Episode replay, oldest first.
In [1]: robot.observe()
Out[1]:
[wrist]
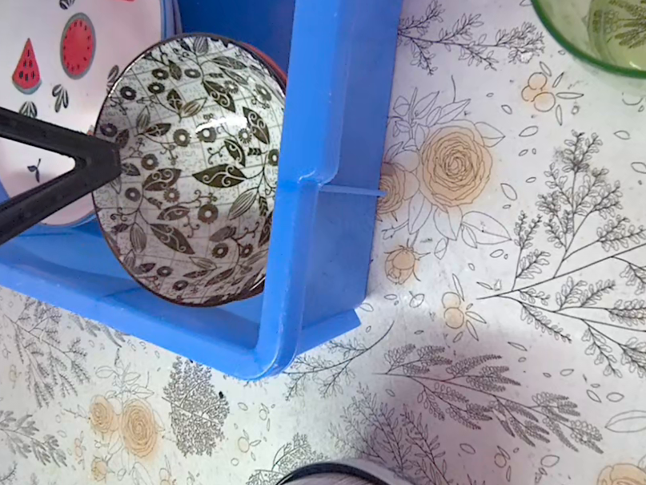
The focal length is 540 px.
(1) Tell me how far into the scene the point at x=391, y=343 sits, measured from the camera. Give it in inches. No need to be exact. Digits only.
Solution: 12
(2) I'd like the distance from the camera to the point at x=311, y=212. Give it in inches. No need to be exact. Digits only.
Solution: 8
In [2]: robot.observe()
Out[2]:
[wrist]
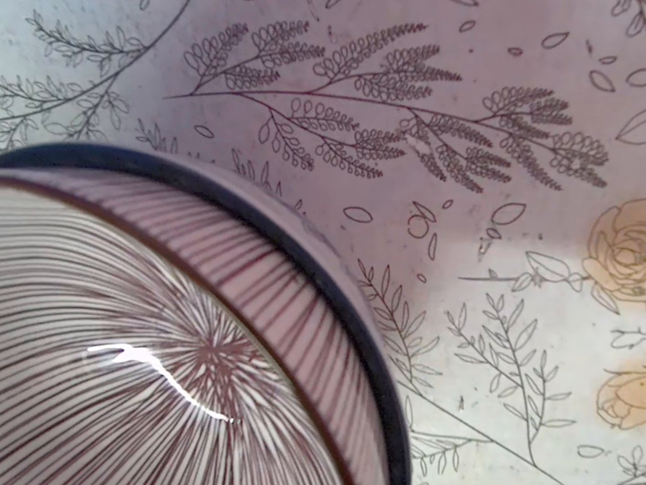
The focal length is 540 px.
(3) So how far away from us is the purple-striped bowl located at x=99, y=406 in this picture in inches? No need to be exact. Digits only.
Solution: 6
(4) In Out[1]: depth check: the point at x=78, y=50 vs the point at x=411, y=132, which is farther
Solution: point at x=78, y=50
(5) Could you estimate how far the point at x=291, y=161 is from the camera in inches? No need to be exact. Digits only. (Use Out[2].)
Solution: 6
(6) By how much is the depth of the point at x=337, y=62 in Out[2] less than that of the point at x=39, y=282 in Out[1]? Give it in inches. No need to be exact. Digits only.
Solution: 6
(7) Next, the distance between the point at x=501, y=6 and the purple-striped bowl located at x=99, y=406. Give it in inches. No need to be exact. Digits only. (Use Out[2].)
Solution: 5
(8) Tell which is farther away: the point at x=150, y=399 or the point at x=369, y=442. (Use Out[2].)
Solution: point at x=150, y=399
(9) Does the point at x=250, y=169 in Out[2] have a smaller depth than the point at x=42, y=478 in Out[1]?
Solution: Yep
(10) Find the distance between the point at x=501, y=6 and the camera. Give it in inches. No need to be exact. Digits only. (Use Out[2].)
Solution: 5
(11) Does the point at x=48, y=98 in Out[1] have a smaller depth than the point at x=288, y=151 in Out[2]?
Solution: Nope
